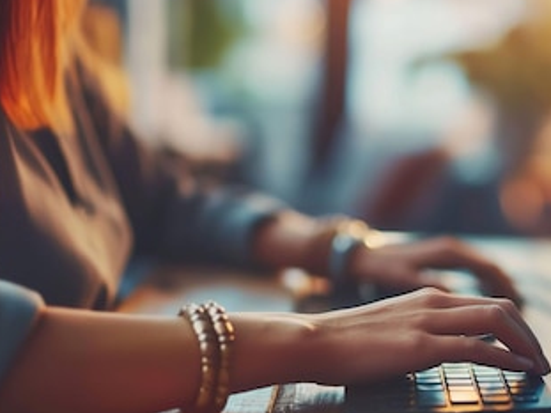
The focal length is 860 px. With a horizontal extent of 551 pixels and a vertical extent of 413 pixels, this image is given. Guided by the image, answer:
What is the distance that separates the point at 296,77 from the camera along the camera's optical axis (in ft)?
14.6

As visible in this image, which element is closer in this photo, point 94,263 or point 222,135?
point 94,263

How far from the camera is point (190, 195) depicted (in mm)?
1299

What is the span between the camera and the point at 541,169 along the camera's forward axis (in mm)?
3269

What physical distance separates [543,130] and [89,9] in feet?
5.36

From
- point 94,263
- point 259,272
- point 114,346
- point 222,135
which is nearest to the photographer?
point 114,346

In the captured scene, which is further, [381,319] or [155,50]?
[155,50]

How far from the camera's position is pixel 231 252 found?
1220 millimetres

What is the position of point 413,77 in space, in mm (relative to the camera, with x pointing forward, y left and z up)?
(3460, -562, 527)

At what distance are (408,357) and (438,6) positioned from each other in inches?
120

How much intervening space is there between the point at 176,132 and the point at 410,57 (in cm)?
110

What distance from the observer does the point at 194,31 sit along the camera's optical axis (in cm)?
413

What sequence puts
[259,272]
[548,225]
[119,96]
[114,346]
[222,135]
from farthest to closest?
[222,135], [548,225], [119,96], [259,272], [114,346]

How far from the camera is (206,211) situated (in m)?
1.27

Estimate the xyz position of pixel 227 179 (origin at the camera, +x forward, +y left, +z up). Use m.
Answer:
(3.22, 0.17, 0.10)

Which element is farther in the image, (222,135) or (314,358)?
(222,135)

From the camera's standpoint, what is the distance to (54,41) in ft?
2.94

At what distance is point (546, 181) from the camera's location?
10.8 ft

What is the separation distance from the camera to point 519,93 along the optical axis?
9.88ft

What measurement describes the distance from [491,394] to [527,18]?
2883 millimetres

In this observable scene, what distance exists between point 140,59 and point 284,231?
6.95 feet

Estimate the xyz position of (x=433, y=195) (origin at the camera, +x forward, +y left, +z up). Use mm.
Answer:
(2348, -437, 30)

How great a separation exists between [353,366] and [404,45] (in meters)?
3.00
